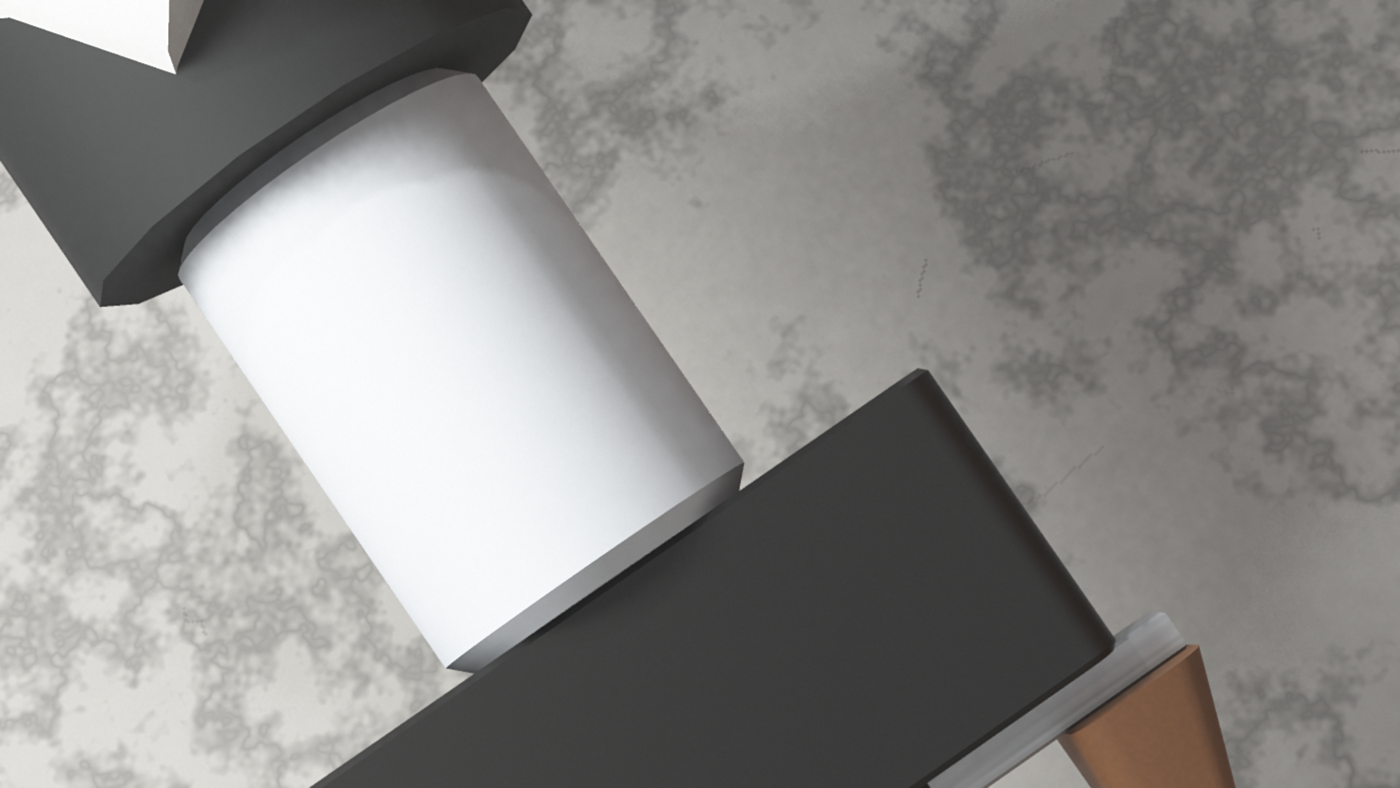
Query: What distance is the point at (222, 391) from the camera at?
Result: 611 mm
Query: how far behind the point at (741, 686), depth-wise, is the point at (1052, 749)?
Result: 143 mm
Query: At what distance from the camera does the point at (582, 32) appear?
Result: 622 mm
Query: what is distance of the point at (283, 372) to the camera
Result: 426 mm
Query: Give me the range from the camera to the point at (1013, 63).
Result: 605 mm
